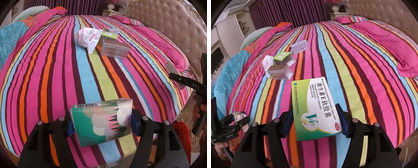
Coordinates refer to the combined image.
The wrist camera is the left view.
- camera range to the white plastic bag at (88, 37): 21.1 centimeters
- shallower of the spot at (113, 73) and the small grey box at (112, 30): The spot at (113, 73)
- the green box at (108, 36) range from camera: 23.8 centimeters
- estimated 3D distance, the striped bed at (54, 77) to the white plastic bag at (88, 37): 15.3 centimeters
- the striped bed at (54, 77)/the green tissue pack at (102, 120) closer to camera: The green tissue pack
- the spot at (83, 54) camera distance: 22.7 centimeters
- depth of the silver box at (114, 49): 21.7 centimeters
